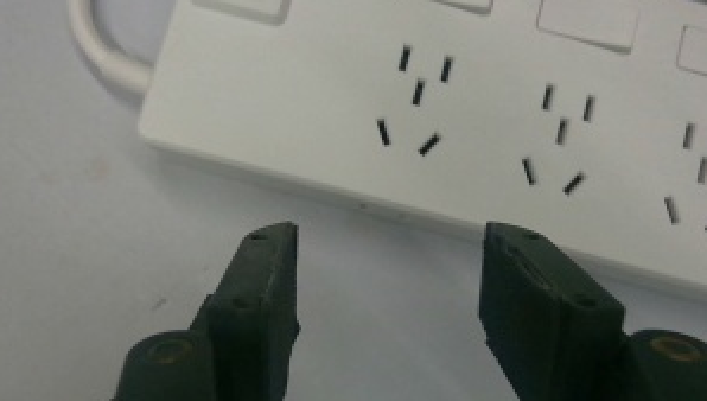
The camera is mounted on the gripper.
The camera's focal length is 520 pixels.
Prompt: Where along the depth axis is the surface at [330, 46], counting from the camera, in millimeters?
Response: 156 millimeters

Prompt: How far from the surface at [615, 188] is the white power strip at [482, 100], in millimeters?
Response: 47 millimeters

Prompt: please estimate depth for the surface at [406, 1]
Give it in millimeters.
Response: 158 millimeters

